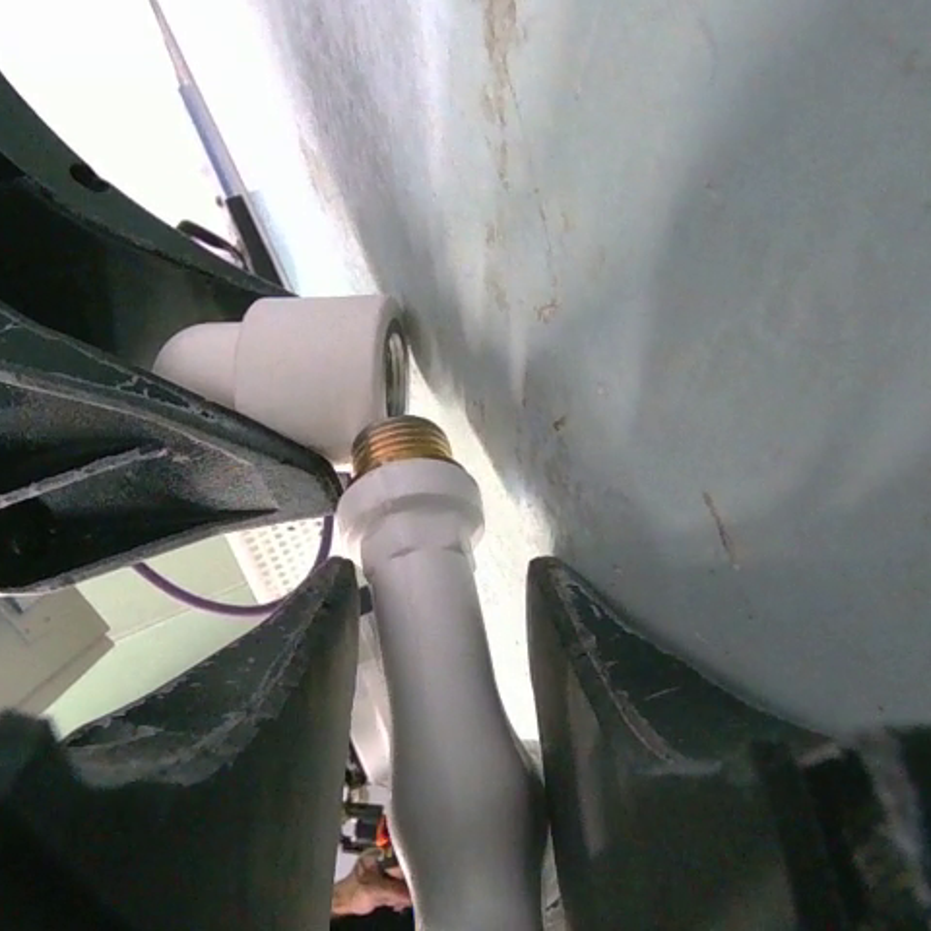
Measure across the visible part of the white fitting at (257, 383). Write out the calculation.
Actual size ≈ 4.2 cm
Endpoints: (185, 386), (387, 378)
Size in the image = sqrt((387 - 185)^2 + (386 - 378)^2) = 202 px
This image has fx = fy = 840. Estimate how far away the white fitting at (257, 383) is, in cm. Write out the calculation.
Depth = focal length * actual size / size in the image = 840 * 4.2 / 202 = 17.5 cm
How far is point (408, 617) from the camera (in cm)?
12.8
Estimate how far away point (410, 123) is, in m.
0.125
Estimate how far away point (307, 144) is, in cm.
21.7
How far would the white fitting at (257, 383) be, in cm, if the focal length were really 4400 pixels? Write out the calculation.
Depth = focal length * actual size / size in the image = 4400 * 4.2 / 202 = 91.5 cm
